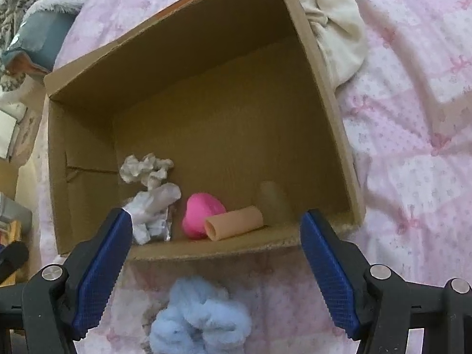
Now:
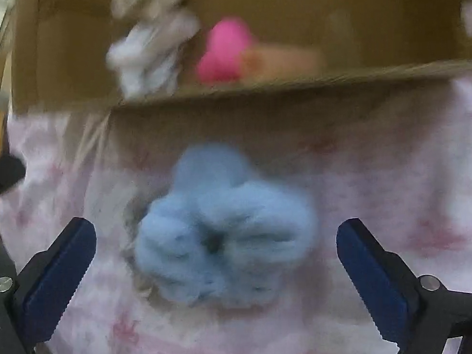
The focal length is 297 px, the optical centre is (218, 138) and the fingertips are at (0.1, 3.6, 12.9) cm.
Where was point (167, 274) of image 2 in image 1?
[169, 353]
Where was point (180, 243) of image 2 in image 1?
[176, 335]
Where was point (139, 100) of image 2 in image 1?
[144, 259]
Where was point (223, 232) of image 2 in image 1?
[199, 328]
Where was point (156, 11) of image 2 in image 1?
[150, 184]
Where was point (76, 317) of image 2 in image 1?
out of view
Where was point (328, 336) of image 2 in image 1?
out of view
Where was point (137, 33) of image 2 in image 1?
[139, 199]
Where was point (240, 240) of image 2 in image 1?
[207, 332]
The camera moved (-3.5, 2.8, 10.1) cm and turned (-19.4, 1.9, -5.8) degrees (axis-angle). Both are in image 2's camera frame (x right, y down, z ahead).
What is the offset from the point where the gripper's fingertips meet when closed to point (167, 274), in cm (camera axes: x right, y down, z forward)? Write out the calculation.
Same point in image 1: (169, 353)
Lens distortion: too large to triangulate
Depth by eye: about 13.6 cm
Right of the camera: about -2.6 cm
Down from the camera: about 6.8 cm
From the fingertips = (right, down, depth) - fingertips = (-2.6, 6.8, 13.6) - (0.1, 3.6, 12.9) = (-2.7, 3.2, 0.7) cm
Would the fingertips close on that exact spot? no
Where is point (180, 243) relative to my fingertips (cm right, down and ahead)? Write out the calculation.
Same point in image 1: (176, 335)
Lens distortion: too large to triangulate
Depth by eye: about 13.5 cm
Right of the camera: about -1.8 cm
Down from the camera: about 5.0 cm
From the fingertips = (right, down, depth) - fingertips = (-1.8, 5.0, 13.5) - (0.1, 3.6, 12.9) = (-1.9, 1.4, 0.6) cm
Would the fingertips close on that exact spot? maybe
